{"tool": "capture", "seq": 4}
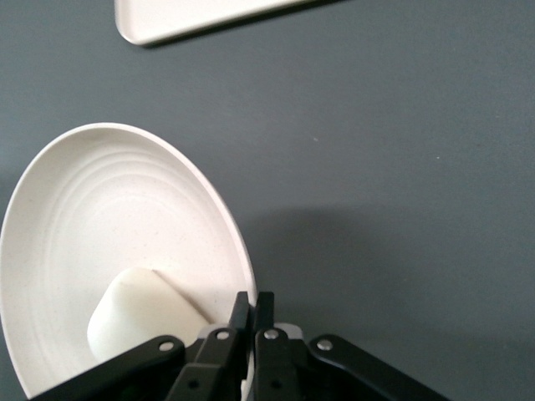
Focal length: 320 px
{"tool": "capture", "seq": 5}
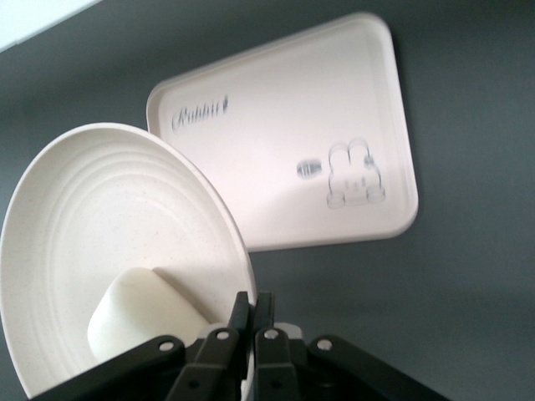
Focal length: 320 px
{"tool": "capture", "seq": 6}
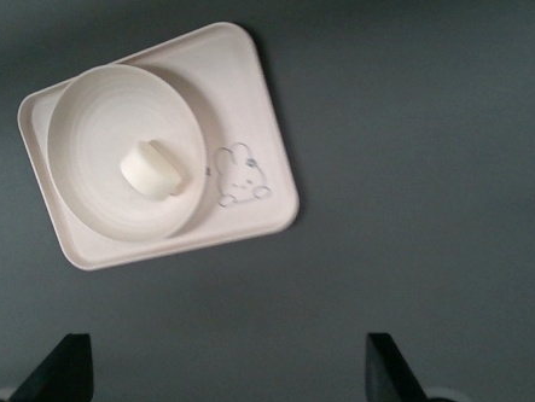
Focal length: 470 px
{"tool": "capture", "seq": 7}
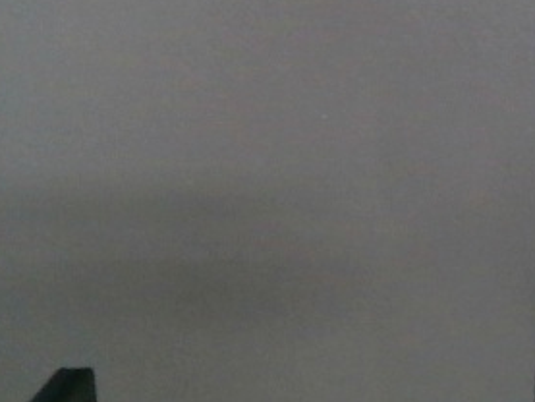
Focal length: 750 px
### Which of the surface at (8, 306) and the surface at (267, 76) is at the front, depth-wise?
surface at (267, 76)

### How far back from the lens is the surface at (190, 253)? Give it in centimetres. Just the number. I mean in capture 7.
64.2

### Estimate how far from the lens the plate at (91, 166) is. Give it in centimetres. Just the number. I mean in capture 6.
53.0

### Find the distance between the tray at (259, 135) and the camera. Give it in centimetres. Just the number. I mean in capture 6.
47.4

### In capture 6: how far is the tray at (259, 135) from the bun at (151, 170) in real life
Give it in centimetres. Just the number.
11.9

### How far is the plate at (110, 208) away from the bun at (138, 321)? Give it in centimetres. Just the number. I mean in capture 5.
7.2

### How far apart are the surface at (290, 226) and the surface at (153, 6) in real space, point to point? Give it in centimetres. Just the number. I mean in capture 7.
20.7

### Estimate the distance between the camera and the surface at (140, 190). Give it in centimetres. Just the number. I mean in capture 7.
63.2

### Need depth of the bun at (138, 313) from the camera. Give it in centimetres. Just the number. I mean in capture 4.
18.7

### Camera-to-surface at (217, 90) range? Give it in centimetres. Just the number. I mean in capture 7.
59.8

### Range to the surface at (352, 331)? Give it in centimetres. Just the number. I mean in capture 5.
33.7

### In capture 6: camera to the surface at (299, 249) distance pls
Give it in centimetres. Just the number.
49.6

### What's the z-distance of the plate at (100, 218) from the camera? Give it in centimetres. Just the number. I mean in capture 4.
22.1

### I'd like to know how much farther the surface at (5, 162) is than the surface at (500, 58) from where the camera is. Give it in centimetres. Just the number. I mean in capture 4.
19.0

